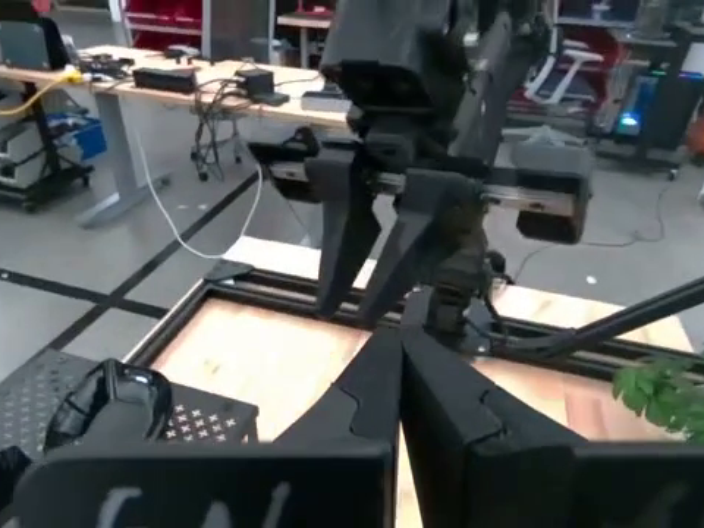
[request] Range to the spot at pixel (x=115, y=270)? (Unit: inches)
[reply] 88.1 inches
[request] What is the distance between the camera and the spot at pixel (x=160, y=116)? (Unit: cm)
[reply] 403.3 centimetres
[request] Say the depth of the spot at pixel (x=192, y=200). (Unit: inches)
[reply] 112.4 inches
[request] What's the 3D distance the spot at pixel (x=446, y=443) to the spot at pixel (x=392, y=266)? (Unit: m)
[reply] 0.155 metres
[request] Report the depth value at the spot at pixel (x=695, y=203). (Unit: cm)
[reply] 305.1 centimetres
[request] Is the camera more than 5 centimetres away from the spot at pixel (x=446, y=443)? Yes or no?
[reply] yes
